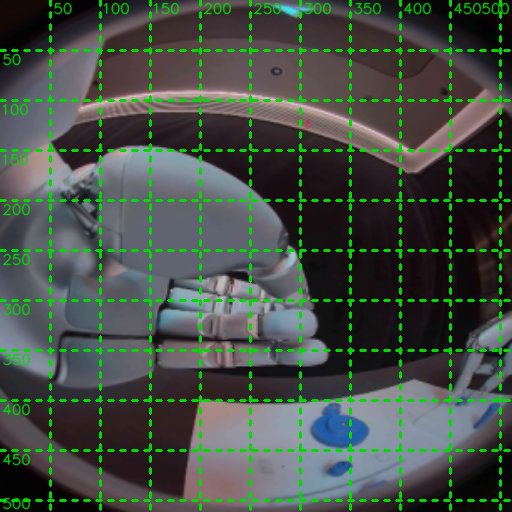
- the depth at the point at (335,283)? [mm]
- 638 millimetres
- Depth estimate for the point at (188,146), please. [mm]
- 759 millimetres
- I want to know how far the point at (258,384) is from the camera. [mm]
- 231 millimetres
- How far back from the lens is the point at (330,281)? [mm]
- 639 millimetres
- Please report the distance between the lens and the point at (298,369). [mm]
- 494 millimetres
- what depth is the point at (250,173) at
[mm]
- 748 millimetres
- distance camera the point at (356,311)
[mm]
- 618 millimetres
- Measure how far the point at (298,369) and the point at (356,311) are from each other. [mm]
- 350 millimetres
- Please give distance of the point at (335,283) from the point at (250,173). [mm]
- 697 millimetres
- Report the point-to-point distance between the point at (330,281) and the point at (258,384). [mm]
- 517 millimetres
